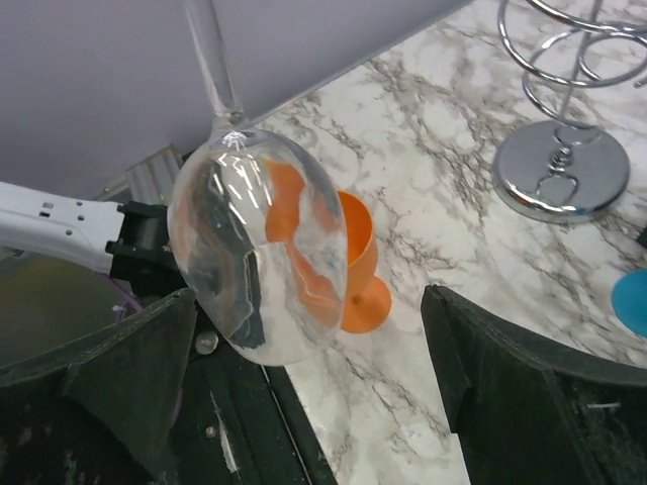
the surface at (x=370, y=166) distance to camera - 0.559 metres
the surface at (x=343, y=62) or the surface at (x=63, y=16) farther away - the surface at (x=343, y=62)
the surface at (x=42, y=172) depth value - 0.627 metres
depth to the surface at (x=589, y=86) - 0.311 metres
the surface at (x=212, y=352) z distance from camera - 0.477 metres
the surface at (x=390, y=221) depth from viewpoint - 0.506 metres
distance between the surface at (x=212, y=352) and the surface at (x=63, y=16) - 0.462 metres
